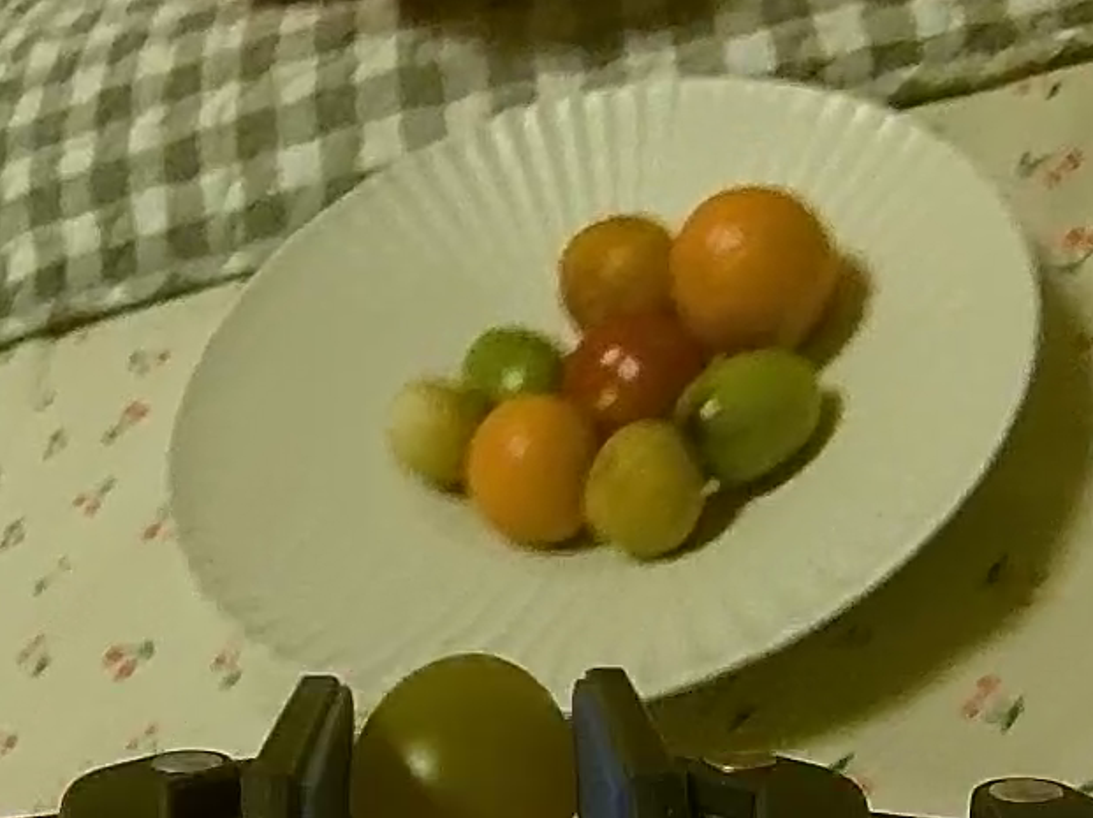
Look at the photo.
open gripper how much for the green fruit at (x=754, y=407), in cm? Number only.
3.2
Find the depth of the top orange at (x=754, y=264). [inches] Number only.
11.4
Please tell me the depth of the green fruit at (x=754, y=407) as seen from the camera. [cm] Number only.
27.4
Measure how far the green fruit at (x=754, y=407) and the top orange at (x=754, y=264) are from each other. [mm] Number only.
36
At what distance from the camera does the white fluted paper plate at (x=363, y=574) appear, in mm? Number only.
293
